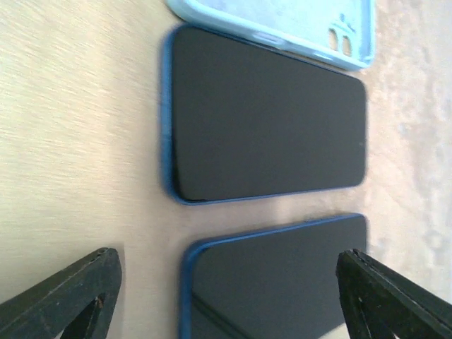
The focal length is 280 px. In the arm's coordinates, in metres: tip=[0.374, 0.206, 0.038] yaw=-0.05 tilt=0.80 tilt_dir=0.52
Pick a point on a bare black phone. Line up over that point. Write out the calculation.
Bare black phone: at (261, 121)
Going straight down, the gripper lands at: (192, 247)
Error right in the picture ≈ 0.035 m
Error up in the picture ≈ 0.053 m
Picture right, in the arm's axes = (cos(yaw), sin(yaw)) = (cos(-0.05), sin(-0.05)) = (0.999, -0.050)
Picture up, in the arm's axes = (-sin(yaw), cos(yaw)) = (0.050, 0.999)
Move = error right × picture right + error up × picture up = 0.035 × (0.999, -0.050) + 0.053 × (0.050, 0.999) = (0.038, 0.051) m
New position = tip + move = (0.374, 0.206) + (0.038, 0.051) = (0.412, 0.257) m
Distance to move = √(0.038² + 0.051²) = 0.064 m
Lined up before the move (within 0.02 m)? 0.064 ≥ 0.02, so no
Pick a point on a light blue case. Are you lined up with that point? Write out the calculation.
Light blue case: at (308, 28)
Going straight down, the gripper lands at: (192, 247)
Error right in the picture ≈ 0.075 m
Error up in the picture ≈ 0.108 m
Picture right, in the arm's axes = (cos(yaw), sin(yaw)) = (cos(-0.05), sin(-0.05)) = (0.999, -0.050)
Picture up, in the arm's axes = (-sin(yaw), cos(yaw)) = (0.050, 0.999)
Move = error right × picture right + error up × picture up = 0.075 × (0.999, -0.050) + 0.108 × (0.050, 0.999) = (0.080, 0.104) m
New position = tip + move = (0.374, 0.206) + (0.080, 0.104) = (0.454, 0.310) m
Distance to move = √(0.080² + 0.104²) = 0.131 m
Lined up (within 0.02 m)? 0.131 ≥ 0.02, so no
